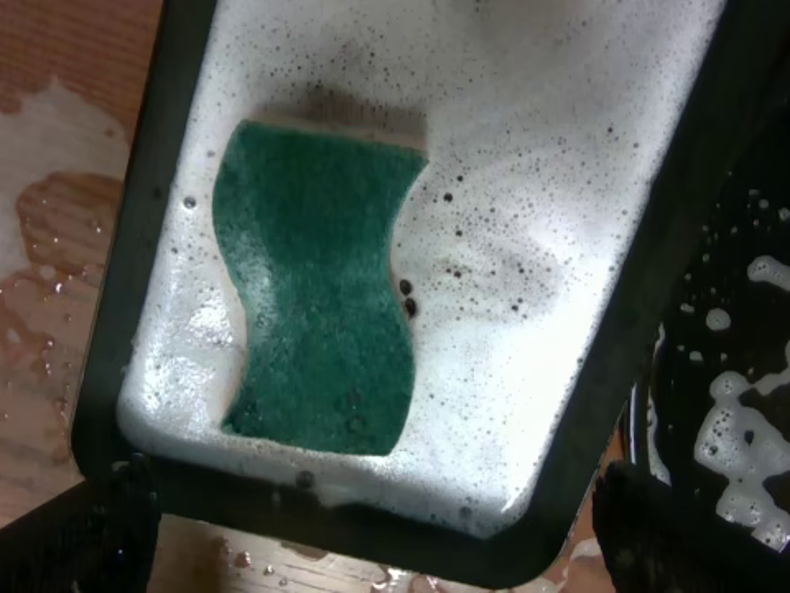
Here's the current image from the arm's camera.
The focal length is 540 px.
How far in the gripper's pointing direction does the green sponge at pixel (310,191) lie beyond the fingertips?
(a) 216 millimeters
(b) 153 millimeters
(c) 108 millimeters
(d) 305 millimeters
(c) 108 millimeters

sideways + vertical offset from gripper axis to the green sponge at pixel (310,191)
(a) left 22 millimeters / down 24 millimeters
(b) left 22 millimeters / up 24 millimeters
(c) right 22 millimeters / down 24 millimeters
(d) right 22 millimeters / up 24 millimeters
(b) left 22 millimeters / up 24 millimeters

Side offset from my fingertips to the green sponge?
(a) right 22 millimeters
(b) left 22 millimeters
(b) left 22 millimeters

